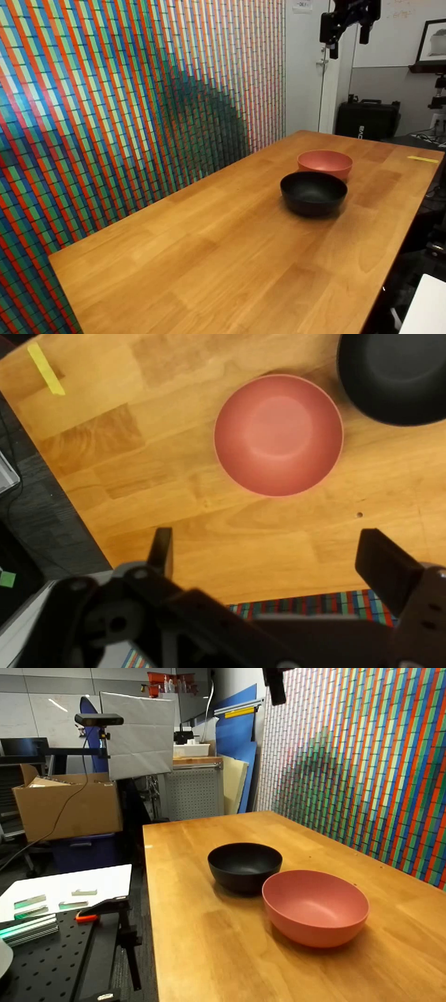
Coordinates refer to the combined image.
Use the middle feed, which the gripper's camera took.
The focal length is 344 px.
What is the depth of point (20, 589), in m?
2.011
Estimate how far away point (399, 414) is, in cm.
42.0
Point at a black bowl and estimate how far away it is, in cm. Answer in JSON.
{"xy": [411, 376], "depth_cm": 43.4}
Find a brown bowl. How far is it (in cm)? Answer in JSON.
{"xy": [278, 434], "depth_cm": 52.2}
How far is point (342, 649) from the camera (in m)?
0.085
